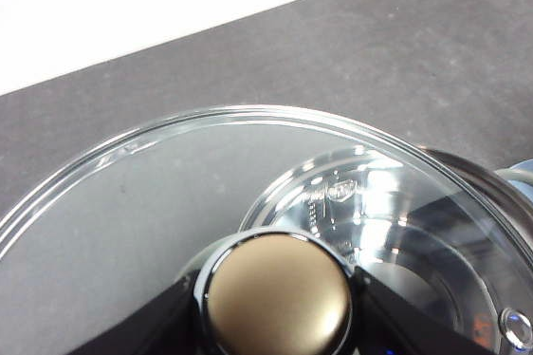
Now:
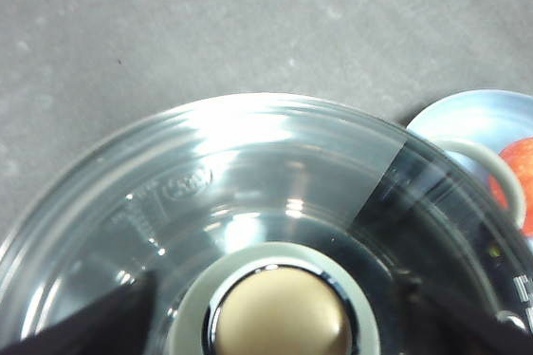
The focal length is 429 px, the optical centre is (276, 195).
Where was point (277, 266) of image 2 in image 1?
moved
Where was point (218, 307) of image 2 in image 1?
moved
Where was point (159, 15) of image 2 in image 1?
[318, 101]
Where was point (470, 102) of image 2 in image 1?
out of view
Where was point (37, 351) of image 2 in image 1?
on the gripper
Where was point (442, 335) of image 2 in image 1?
on the gripper
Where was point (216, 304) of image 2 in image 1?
moved
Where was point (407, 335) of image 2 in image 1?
on the gripper
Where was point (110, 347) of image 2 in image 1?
on the gripper
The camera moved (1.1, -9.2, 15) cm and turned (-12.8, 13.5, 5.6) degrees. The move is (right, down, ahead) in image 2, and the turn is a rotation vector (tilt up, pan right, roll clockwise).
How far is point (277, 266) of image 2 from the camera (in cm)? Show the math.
Same point in image 1: it moved, so can't triangulate
Estimated depth: about 13.7 cm
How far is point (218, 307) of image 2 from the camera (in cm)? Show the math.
Same point in image 1: it moved, so can't triangulate
Estimated depth: about 13.0 cm
